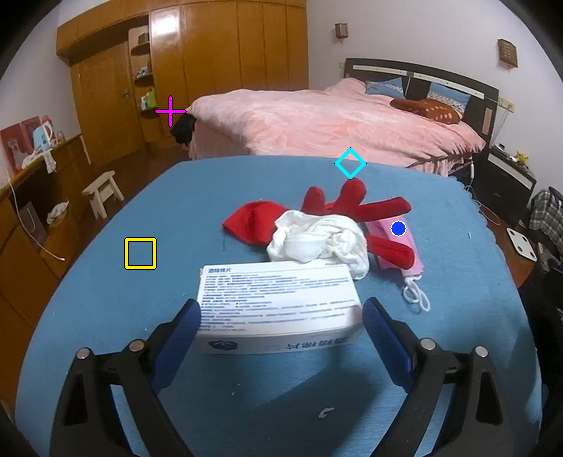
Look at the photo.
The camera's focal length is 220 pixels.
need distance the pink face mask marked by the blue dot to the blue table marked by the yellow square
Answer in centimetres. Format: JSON {"estimate_cm": 27.1}
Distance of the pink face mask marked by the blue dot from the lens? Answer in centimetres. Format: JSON {"estimate_cm": 18.4}
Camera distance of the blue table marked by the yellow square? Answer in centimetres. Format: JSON {"estimate_cm": 20.5}
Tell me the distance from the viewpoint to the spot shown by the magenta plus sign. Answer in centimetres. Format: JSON {"estimate_cm": 211.1}
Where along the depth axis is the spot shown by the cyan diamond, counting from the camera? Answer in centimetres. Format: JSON {"estimate_cm": 35.1}
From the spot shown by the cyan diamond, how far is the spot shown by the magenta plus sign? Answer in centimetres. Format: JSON {"estimate_cm": 276.8}
